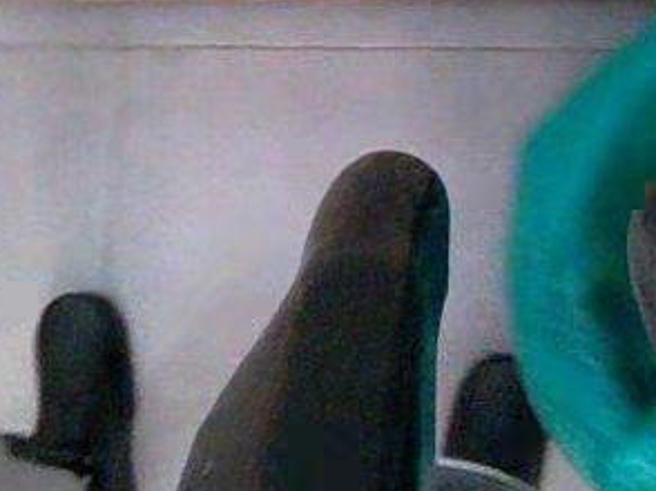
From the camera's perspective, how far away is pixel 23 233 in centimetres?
75.0

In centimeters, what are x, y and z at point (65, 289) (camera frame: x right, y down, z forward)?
(-20.7, 3.3, 74.3)

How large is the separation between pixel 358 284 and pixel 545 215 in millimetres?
355

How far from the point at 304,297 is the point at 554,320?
0.370 meters

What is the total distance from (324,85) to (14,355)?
0.332 m

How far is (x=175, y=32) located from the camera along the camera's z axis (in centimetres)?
71.3

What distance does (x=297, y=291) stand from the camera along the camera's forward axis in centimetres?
7.5

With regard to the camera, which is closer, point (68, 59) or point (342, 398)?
point (342, 398)

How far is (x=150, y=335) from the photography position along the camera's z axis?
72.6 centimetres

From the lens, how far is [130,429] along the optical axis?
28.60 inches

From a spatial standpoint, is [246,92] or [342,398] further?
[246,92]

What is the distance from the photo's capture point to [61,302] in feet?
2.365

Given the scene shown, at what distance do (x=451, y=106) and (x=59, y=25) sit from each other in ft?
1.081

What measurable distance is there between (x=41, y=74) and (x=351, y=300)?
2.378ft

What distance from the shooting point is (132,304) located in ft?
2.391

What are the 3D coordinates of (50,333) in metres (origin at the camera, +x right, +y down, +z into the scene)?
(-0.208, 0.065, 0.710)

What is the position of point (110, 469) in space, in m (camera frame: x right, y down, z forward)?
(-0.156, 0.161, 0.686)

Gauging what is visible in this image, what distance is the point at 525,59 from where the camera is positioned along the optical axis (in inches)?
25.27

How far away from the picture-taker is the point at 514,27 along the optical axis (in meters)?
0.643

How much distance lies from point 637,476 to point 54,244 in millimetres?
503
